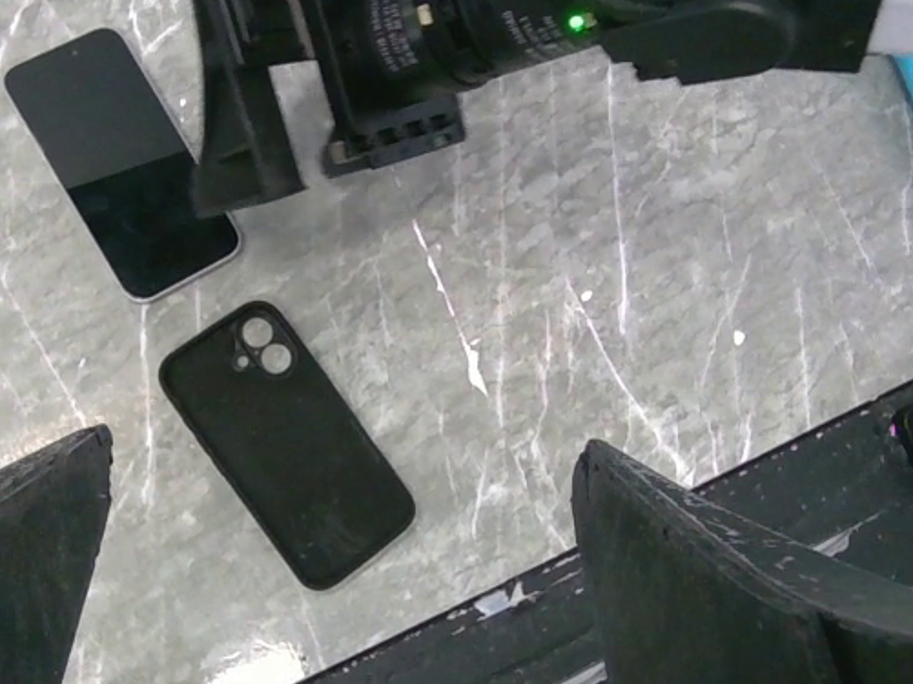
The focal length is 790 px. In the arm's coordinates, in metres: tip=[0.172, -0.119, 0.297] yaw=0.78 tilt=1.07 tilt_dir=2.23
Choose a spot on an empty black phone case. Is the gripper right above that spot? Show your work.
Empty black phone case: at (287, 442)
Where the gripper would land: (246, 478)
Offset right in the picture ≈ 0.020 m
Offset up in the picture ≈ 0.019 m
Picture right, in the arm's axes = (cos(yaw), sin(yaw)) = (cos(0.78), sin(0.78)) = (0.711, 0.703)
Picture up, in the arm's axes = (-sin(yaw), cos(yaw)) = (-0.703, 0.711)
Move = offset right × picture right + offset up × picture up = 0.020 × (0.711, 0.703) + 0.019 × (-0.703, 0.711) = (0.001, 0.028) m
Target = tip + move = (0.172, -0.119) + (0.001, 0.028) = (0.173, -0.091) m
Length of the move = √(0.001² + 0.028²) = 0.028 m
Lined up (within 0.02 m)? 0.028 ≥ 0.02, so no
